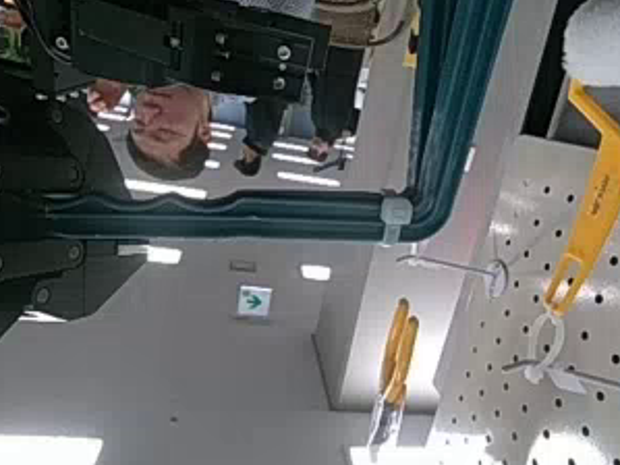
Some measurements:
Say whether the spot at pixel x=334, y=291 sits closer to the lens than the spot at pixel x=90, y=453 does.

no

What is the distance between the camera and the spot at pixel x=189, y=322?

about 320 centimeters

For this image, determine the depth of the spot at pixel x=395, y=324.

about 44 centimeters

Using depth, how far is the spot at pixel x=48, y=409 from the spot at pixel x=189, y=322?

about 102 centimeters

